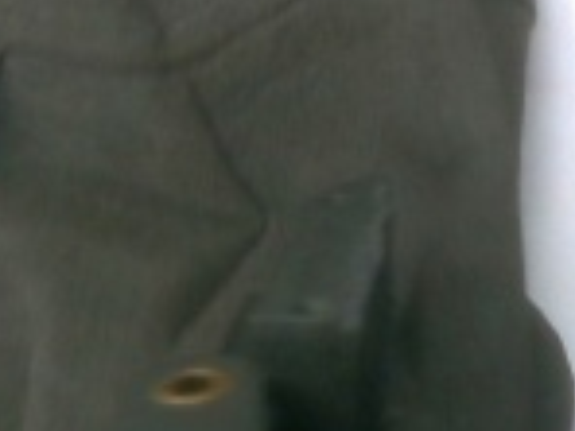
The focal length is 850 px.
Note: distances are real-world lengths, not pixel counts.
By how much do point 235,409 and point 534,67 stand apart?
0.544 feet

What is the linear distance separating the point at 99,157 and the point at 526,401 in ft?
0.368

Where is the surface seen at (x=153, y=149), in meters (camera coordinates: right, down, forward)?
(-0.030, -0.015, 0.206)

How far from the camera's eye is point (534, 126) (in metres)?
0.208

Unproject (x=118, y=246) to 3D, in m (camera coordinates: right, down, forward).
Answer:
(-0.036, 0.007, 0.199)

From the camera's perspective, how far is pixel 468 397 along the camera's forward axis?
165 mm

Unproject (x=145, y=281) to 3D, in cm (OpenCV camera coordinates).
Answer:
(-3.0, 1.4, 19.4)

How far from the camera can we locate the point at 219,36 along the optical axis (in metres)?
0.203

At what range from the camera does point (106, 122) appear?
0.210 metres

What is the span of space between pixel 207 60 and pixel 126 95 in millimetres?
21

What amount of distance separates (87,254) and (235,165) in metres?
0.037

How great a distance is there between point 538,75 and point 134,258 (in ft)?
0.354

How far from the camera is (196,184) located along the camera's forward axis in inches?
7.95

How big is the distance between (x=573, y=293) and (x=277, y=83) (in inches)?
3.36

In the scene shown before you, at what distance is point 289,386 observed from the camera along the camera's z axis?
0.078 m

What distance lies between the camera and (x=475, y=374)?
16.7cm

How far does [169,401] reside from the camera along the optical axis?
7.1 centimetres

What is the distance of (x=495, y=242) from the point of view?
0.585 feet
